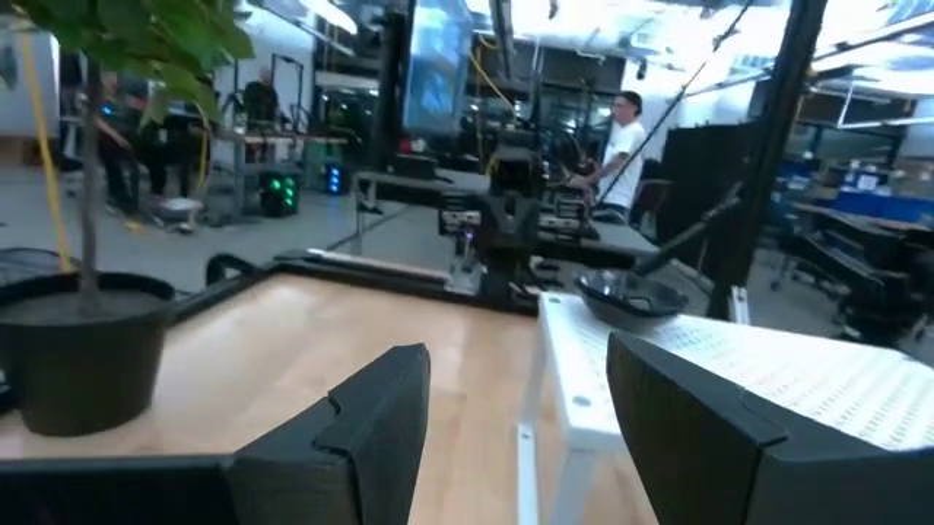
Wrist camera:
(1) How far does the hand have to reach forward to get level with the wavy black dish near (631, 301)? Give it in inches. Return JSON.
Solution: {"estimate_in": 8.8}
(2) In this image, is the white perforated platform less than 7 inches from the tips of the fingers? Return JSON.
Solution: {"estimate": false}
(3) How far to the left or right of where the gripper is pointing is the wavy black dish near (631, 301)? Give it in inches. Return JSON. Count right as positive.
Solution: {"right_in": 4.2}
